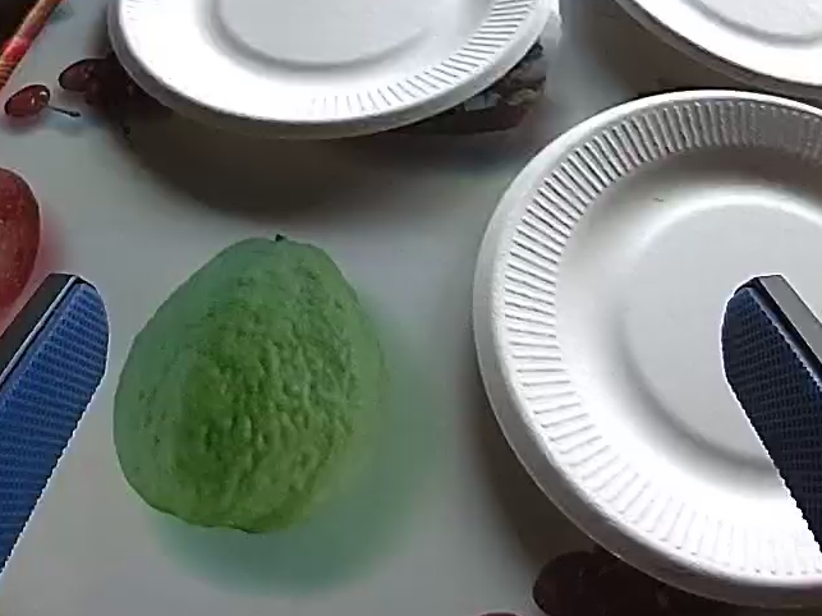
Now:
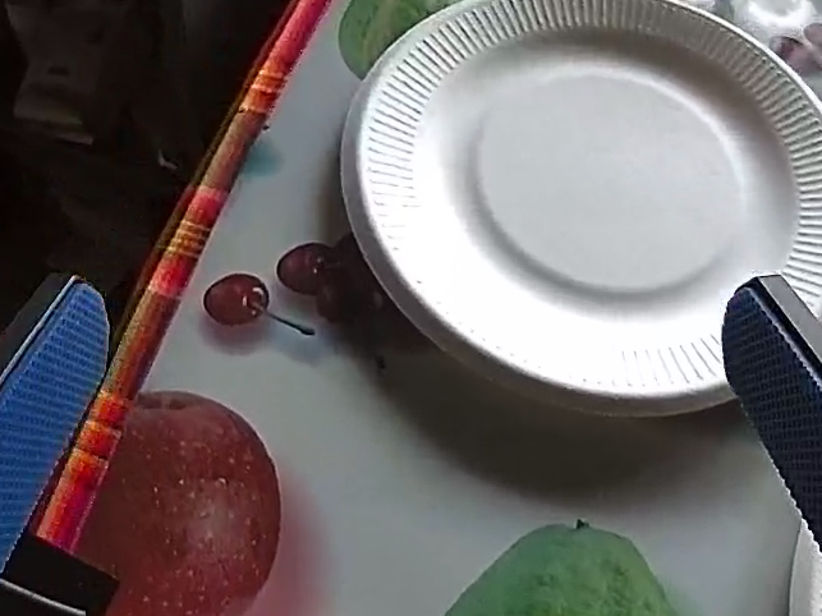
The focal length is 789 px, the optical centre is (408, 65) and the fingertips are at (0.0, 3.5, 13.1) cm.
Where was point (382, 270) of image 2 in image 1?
[128, 60]
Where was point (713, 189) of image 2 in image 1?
out of view
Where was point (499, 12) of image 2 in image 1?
out of view
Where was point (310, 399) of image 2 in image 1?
[71, 159]
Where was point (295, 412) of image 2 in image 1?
[59, 169]
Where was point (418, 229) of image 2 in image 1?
[162, 38]
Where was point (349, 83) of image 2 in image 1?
out of view
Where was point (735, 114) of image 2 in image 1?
out of view
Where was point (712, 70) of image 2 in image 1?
out of view
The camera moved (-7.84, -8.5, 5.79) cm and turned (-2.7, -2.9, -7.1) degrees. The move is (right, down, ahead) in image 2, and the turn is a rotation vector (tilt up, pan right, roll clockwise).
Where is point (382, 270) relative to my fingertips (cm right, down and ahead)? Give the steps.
Same point in image 1: (128, 60)
Lens distortion: small
Without the rotation = (128, 60) rotated by (2.7, 2.9, 7.1) degrees = (176, -8)
Parallax in y = -8 − 270 = -278 px
Pixels from centre = -8 − 65 = -73 px
Depth = (focal length × move down − pixels from centre × move ahead) ÷ parallax = (789 × (-8.5) − (-73) × 5.79) ÷ (-278) = (-6706.5 − (-422.67)) ÷ (-278) = -6283.83 ÷ (-278) = 22.6 cm
Right of the camera = (x − centre x) × depth ÷ focal length = (382 − 408) × 22.6 ÷ 789 = -0.7 cm
Down from the camera = (y − centre y) × depth ÷ focal length = (270 − 65) × 22.6 ÷ 789 = 5.9 cm
From the fingertips = (right, down, depth) − fingertips = (-0.7, 5.9, 22.6) − (0.0, 3.5, 13.1) = (-0.7, 2.4, 9.5) cm
Is that point where the fingertips would close? no
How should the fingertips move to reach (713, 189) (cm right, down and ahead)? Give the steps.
Same point in image 1: out of view, so can't triangulate
Depth by eye ≈ 25.5 cm
Right of the camera ≈ 10.5 cm
Down from the camera ≈ 4.3 cm
From the fingertips = (right, down, depth) − fingertips = (10.5, 4.3, 25.5) − (0.0, 3.5, 13.1) = (10.5, 0.8, 12.4) cm
Is that point where the fingertips would close? no
